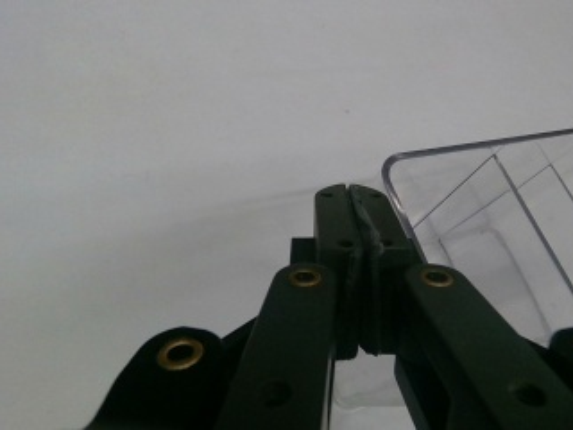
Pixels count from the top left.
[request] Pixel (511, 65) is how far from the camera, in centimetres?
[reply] 29 cm.
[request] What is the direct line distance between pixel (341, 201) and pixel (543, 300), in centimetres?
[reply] 17 cm.
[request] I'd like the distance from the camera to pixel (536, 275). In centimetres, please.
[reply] 21 cm.
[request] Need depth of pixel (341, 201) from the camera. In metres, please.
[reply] 0.11 m.
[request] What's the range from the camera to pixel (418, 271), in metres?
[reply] 0.08 m.
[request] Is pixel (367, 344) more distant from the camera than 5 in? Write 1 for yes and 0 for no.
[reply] 0
